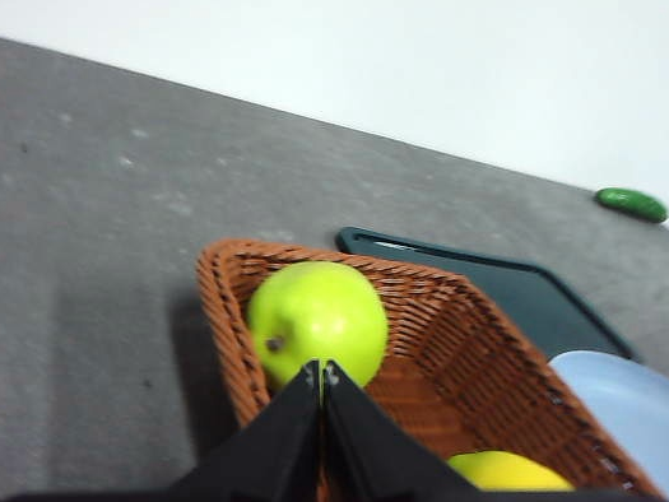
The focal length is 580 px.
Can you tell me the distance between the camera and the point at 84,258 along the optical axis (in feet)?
1.175

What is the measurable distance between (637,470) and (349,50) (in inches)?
25.69

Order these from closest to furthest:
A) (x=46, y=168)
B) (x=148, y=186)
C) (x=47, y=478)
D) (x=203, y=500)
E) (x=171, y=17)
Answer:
(x=203, y=500) → (x=47, y=478) → (x=46, y=168) → (x=148, y=186) → (x=171, y=17)

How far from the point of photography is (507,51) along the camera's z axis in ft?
2.881

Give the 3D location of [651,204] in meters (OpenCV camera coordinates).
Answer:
(0.565, -0.083, 1.052)

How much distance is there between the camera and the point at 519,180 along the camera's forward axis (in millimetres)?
979

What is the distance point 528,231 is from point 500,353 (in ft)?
1.451

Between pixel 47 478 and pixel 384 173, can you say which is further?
pixel 384 173

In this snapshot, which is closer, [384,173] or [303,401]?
[303,401]

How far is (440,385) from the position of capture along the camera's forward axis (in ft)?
1.202

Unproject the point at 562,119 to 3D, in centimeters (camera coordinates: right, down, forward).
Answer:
(38.2, -22.1, 98.8)

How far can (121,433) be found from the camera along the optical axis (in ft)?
0.851

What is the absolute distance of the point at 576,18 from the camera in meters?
0.882

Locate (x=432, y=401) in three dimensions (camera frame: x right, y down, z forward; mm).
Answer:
(60, 92, 352)

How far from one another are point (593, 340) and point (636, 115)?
0.653 metres

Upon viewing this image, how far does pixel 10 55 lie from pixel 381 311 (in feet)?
1.707

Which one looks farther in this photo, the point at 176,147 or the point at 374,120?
the point at 374,120

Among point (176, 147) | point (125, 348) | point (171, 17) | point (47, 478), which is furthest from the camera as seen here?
point (171, 17)

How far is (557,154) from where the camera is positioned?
40.56 inches

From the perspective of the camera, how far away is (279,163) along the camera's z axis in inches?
24.72

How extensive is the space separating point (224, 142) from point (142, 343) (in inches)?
13.66

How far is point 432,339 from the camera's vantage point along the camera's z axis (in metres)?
0.381

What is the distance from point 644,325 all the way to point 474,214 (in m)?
0.224
